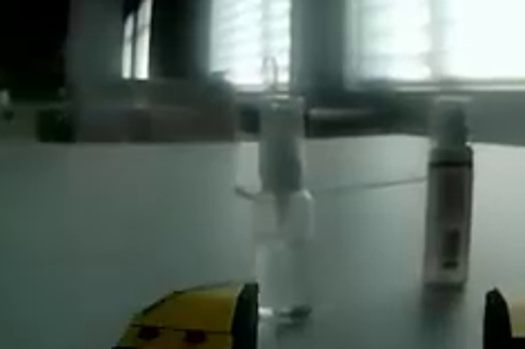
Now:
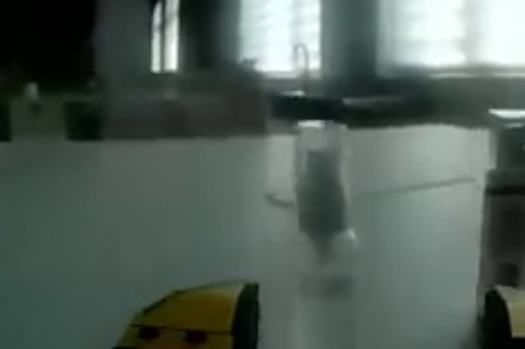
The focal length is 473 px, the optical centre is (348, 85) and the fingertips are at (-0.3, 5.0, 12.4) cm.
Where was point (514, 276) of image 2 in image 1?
[456, 241]
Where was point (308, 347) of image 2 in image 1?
[269, 299]
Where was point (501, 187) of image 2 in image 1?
[443, 161]
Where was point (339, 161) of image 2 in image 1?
[296, 126]
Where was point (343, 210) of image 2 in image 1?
[299, 172]
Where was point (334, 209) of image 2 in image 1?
[291, 171]
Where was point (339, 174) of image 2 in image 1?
[296, 138]
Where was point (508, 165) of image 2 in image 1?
[449, 142]
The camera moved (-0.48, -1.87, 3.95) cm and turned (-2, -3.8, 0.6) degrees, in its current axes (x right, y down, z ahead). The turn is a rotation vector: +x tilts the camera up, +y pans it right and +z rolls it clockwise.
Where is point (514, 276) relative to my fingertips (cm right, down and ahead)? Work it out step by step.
Same point in image 1: (456, 241)
Lens distortion: too large to triangulate
Estimated depth: about 23.8 cm
Right of the camera: about 9.4 cm
Down from the camera: about 10.8 cm
From the fingertips = (right, down, depth) - fingertips = (9.4, 10.8, 23.8) - (-0.3, 5.0, 12.4) = (9.7, 5.8, 11.4) cm
Would the fingertips close on that exact spot? no
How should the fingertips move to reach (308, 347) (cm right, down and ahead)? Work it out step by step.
Same point in image 1: (269, 299)
Lens distortion: too large to triangulate
Estimated depth: about 22.0 cm
Right of the camera: about -2.1 cm
Down from the camera: about 13.8 cm
From the fingertips = (right, down, depth) - fingertips = (-2.1, 13.8, 22.0) - (-0.3, 5.0, 12.4) = (-1.8, 8.8, 9.6) cm
Would the fingertips close on that exact spot? no
